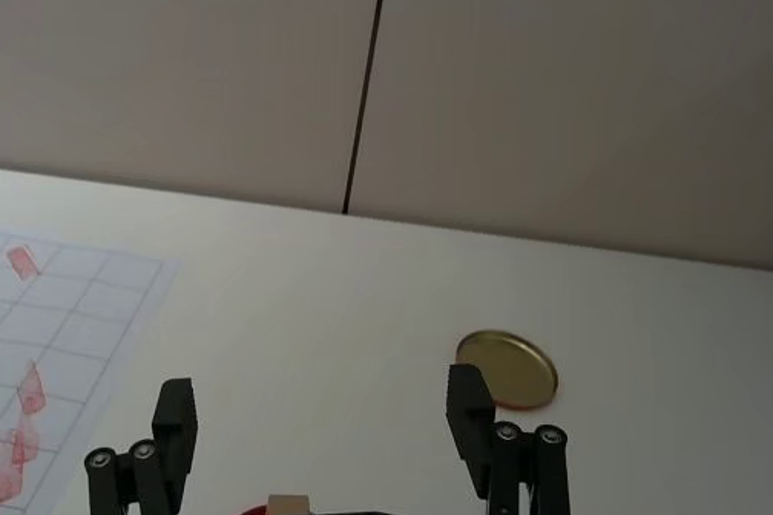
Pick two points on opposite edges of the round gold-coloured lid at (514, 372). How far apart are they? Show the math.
Actual size ≈ 6.1 cm
Endpoints: (477, 332), (543, 403)
Size in the image = sqrt((543 - 477)^2 + (403 - 332)^2) = 97 px
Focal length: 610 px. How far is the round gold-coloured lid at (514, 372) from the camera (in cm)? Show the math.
Depth = focal length * actual size / size in the image = 610 * 6.1 / 97 = 38.4 cm
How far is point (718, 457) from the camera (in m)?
0.364
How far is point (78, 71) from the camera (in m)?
0.468
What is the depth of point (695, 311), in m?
0.467
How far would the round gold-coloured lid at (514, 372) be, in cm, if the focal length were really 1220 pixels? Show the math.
Depth = focal length * actual size / size in the image = 1220 * 6.1 / 97 = 76.7 cm
